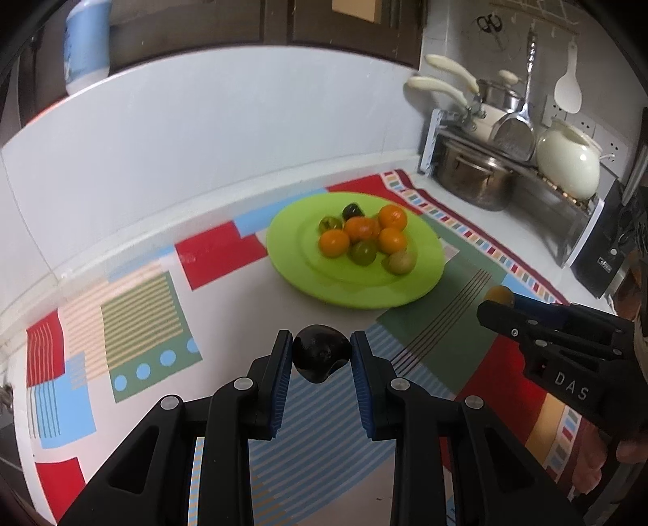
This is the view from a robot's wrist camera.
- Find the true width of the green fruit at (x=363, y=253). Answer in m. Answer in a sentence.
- Width-wise, the green fruit at (x=363, y=253) comes in at 0.032 metres.
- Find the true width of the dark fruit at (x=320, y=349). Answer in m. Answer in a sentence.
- Width-wise, the dark fruit at (x=320, y=349) comes in at 0.027 metres.
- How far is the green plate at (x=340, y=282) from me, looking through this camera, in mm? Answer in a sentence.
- In camera coordinates, the green plate at (x=340, y=282) has a depth of 258 millimetres.
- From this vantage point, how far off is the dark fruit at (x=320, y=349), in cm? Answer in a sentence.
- The range from the camera to the dark fruit at (x=320, y=349) is 10.6 centimetres.
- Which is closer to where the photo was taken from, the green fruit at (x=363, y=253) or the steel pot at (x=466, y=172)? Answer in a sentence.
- The green fruit at (x=363, y=253) and the steel pot at (x=466, y=172) differ in depth, and the closer of them is the green fruit.
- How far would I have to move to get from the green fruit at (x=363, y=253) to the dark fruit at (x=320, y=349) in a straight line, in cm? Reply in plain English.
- Straight-line distance, the green fruit at (x=363, y=253) to the dark fruit at (x=320, y=349): 18.1 centimetres.
